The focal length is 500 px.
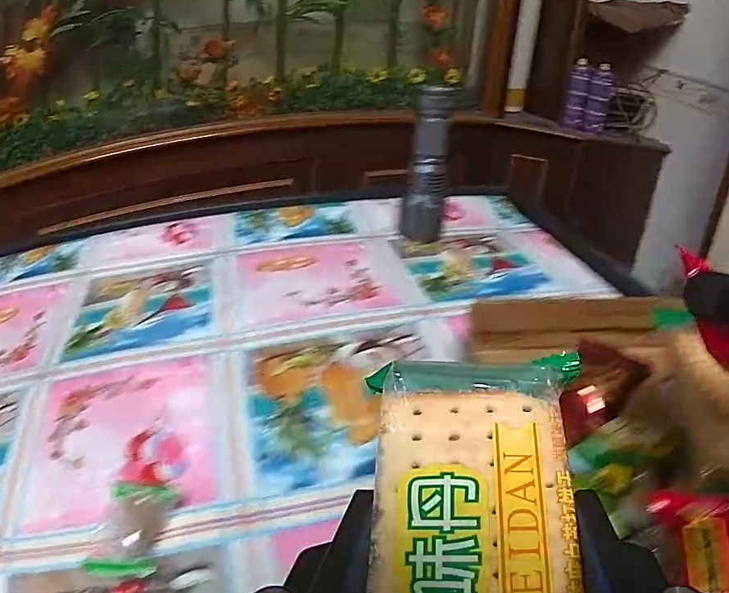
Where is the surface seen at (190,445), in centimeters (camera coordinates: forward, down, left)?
(25.7, 7.7, 9.9)

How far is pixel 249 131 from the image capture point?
1139mm

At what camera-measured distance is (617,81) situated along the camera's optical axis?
1.415 meters

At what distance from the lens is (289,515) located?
0.718 feet

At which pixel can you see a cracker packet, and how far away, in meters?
(479,565), 0.088 meters

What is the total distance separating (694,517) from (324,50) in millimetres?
1327

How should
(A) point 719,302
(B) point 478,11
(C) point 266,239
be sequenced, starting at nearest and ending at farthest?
(A) point 719,302 → (C) point 266,239 → (B) point 478,11

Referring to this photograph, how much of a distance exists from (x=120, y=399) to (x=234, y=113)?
1.034 m

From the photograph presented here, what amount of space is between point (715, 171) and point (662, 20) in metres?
0.530

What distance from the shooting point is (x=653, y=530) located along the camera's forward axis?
0.562ft

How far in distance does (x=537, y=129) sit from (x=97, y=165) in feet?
3.806

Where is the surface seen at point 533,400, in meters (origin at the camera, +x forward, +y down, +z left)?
(0.118, 0.026, -0.042)

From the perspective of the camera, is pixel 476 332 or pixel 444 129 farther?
pixel 444 129

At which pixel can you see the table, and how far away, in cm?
(71,410), 27.9 cm

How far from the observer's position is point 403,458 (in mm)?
110

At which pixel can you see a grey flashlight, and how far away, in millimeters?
(426, 174), 464 millimeters

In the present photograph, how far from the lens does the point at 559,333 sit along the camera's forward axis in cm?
31.8

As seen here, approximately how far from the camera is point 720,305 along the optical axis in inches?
5.35

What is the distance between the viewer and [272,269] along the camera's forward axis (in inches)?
17.16

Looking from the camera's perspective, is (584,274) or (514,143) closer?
(584,274)
